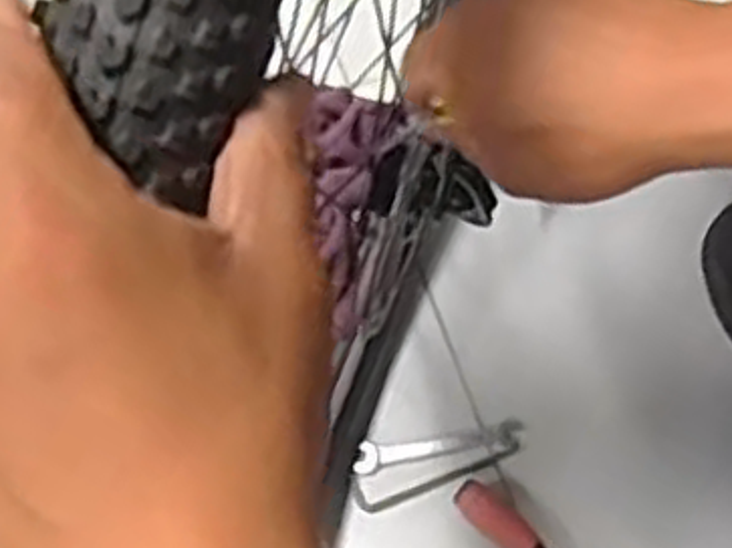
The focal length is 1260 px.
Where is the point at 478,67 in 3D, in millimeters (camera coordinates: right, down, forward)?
(38, -70, 427)

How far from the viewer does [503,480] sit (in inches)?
35.09

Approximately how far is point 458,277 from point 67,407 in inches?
28.15

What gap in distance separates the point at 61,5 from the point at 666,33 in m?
0.21

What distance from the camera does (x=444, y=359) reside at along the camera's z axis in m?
0.93

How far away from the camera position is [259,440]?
25.8 centimetres

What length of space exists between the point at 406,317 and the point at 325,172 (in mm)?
363

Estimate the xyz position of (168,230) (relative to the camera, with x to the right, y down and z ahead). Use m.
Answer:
(-0.040, -0.009, 0.262)

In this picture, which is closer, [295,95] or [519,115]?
[295,95]

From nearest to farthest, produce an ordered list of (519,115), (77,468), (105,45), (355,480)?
(77,468) → (105,45) → (519,115) → (355,480)

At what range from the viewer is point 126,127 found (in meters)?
0.29

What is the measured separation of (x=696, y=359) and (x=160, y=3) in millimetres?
711

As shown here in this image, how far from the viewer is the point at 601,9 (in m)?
0.43

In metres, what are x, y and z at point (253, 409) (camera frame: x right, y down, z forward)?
(-0.023, 0.028, 0.259)

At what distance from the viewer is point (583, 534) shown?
87.6cm

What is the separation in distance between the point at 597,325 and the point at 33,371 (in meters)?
0.73

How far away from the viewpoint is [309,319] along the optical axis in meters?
0.28

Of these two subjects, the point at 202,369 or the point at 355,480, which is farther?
the point at 355,480

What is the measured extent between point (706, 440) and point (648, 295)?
0.12 metres

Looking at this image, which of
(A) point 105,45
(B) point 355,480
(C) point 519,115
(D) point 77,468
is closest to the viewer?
(D) point 77,468

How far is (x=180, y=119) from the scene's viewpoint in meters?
0.29

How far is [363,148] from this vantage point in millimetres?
586

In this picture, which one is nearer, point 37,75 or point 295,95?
point 37,75
